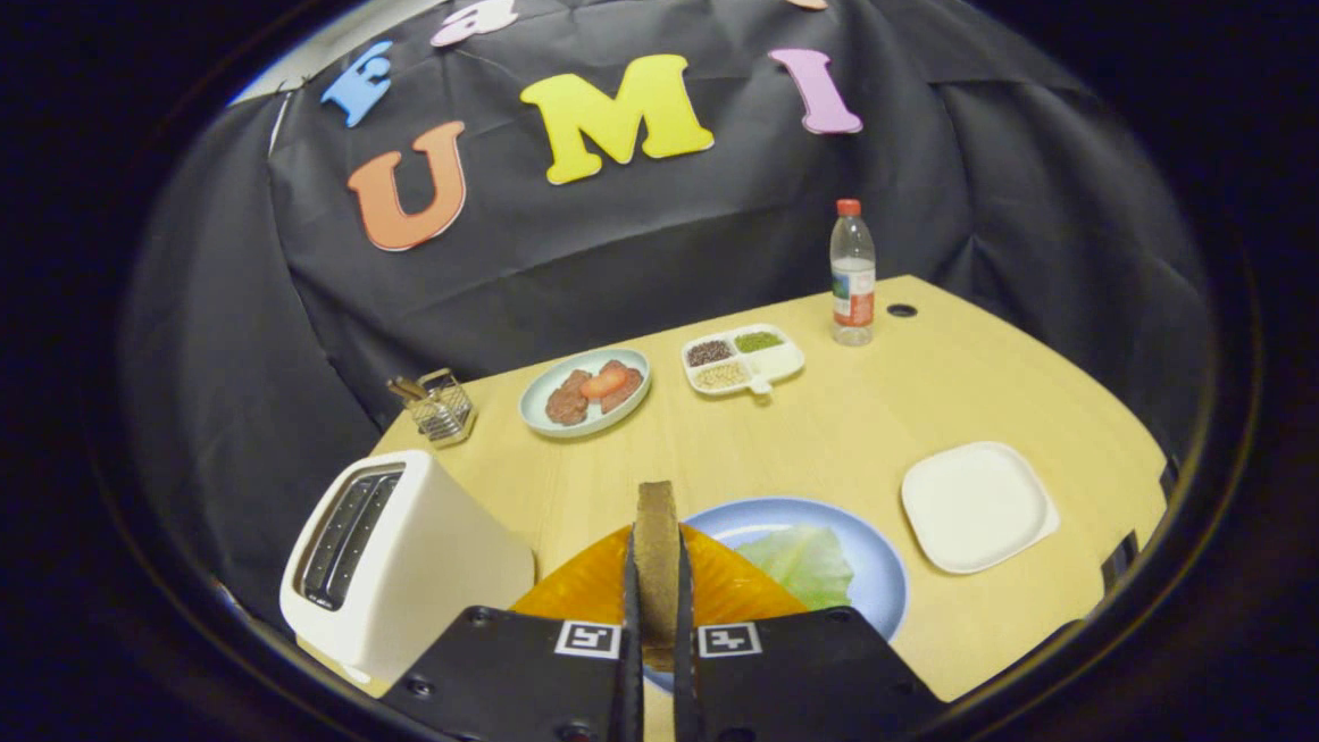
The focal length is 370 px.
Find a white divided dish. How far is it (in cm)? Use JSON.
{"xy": [765, 366], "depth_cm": 48.5}
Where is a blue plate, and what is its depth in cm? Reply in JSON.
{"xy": [734, 522], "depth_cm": 27.3}
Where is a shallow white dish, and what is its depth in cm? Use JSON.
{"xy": [593, 360], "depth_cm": 61.0}
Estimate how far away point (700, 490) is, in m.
0.33
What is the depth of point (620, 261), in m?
0.72
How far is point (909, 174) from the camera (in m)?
0.65
